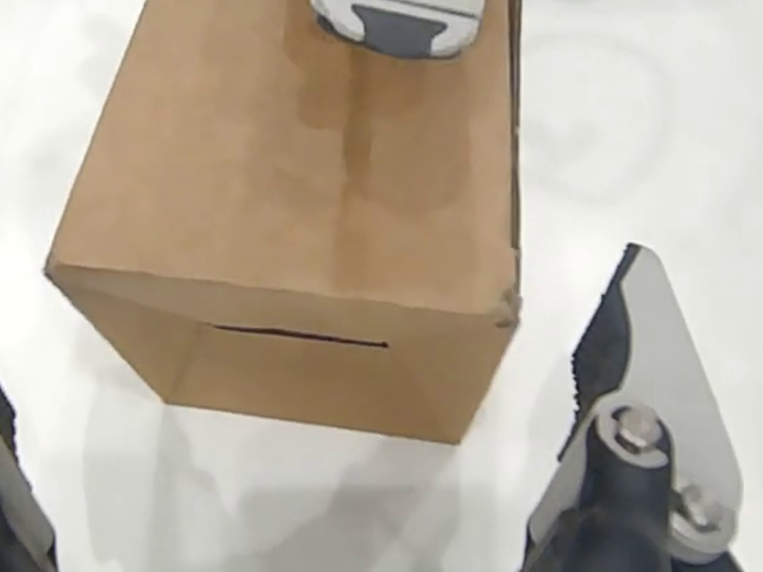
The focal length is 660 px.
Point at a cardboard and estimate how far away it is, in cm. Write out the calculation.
Pixel: (291, 224)
Edge pixels: (83, 164), (517, 195)
Apparent size = sqrt((517 - 83)^2 + (195 - 164)^2) = 435 px
Actual size: about 7.5 cm
Depth = focal length * actual size / apparent size = 660 * 7.5 / 435 = 11.4 cm
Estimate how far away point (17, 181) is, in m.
0.227
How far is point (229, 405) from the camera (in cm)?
17.0
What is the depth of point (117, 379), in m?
0.185
